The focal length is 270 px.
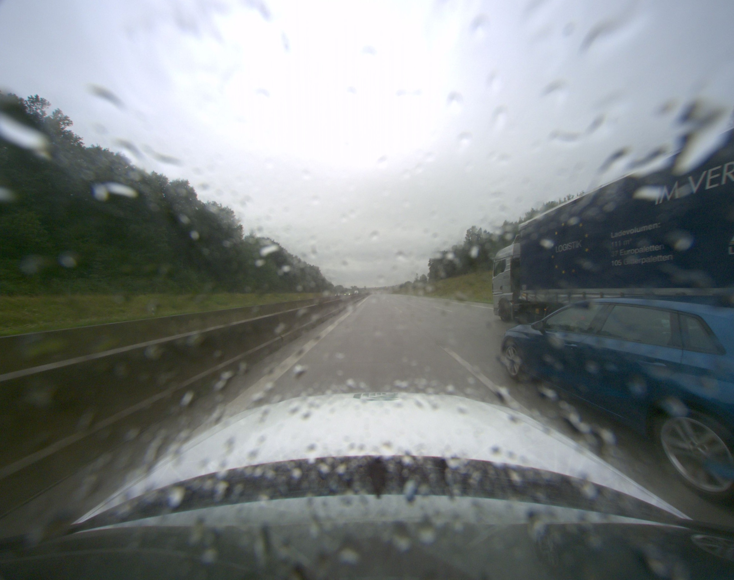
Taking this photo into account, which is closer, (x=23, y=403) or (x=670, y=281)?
(x=23, y=403)

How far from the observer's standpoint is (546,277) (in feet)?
30.7

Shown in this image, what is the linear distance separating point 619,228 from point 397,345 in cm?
610

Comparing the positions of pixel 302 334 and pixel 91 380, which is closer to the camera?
pixel 91 380

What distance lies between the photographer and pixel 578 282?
7.71 metres

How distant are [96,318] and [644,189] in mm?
31108

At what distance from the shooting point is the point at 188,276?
56.0 meters

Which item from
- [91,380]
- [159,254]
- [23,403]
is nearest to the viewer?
[23,403]

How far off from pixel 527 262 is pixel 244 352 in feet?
34.6

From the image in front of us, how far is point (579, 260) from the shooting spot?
7.80m

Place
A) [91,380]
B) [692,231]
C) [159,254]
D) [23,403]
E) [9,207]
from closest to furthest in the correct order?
[23,403] < [91,380] < [692,231] < [9,207] < [159,254]

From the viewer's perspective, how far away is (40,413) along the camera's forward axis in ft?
7.23

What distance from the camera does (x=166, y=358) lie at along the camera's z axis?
361 centimetres

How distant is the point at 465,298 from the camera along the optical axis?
3751 cm

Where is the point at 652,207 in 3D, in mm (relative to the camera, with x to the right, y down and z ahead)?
(5932, -1680, 5802)

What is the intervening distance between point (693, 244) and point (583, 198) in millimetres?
3219

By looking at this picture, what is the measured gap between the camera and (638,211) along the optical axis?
19.9 feet

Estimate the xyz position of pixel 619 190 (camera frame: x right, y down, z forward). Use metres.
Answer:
(5.87, -2.30, 6.51)

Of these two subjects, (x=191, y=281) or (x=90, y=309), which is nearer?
(x=90, y=309)

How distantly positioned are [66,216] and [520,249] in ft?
201

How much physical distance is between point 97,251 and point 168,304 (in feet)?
56.0

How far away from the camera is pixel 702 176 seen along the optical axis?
492 centimetres

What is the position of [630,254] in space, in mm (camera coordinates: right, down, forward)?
(5896, -756, 6265)
